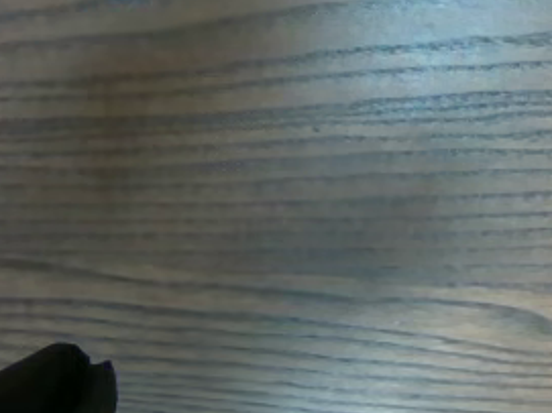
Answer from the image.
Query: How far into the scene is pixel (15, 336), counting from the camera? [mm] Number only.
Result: 235
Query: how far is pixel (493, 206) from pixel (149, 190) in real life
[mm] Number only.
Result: 112
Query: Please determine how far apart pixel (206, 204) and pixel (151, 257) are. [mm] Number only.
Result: 25
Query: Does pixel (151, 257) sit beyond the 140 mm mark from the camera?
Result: Yep.
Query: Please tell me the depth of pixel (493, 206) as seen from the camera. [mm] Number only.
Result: 217
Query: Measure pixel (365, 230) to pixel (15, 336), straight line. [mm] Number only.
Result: 116
